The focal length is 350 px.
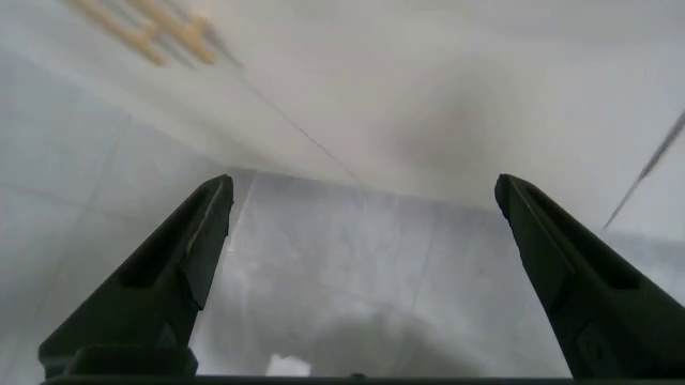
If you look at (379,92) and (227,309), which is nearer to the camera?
(379,92)

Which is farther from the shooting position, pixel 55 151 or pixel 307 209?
pixel 307 209

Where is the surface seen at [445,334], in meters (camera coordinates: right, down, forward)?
(0.204, 0.275, 0.675)

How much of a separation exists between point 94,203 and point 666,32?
0.835 metres

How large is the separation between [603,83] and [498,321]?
1.771 ft

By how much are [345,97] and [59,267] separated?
2.217 ft

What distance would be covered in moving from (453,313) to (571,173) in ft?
1.452

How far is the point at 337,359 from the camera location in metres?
0.764

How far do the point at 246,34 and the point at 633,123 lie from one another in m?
0.288

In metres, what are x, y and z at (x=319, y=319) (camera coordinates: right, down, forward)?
(-0.047, 0.298, 0.820)

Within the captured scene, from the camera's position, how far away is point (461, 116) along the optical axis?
29.1cm

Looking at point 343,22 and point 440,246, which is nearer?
point 343,22

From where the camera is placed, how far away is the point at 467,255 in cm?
70.2

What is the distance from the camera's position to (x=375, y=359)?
28.50 inches

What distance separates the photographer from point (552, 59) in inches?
8.14

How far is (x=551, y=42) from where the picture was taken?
0.196 metres

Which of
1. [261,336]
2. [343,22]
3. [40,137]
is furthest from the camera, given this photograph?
[261,336]

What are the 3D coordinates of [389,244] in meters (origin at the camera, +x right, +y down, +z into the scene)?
(0.110, 0.118, 0.790)

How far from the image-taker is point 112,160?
27.73 inches

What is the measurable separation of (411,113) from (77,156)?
64.9 centimetres

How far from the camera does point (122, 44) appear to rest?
385mm

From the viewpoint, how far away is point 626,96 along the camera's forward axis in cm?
21.4

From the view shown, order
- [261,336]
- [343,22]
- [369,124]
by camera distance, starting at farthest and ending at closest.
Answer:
[261,336], [369,124], [343,22]
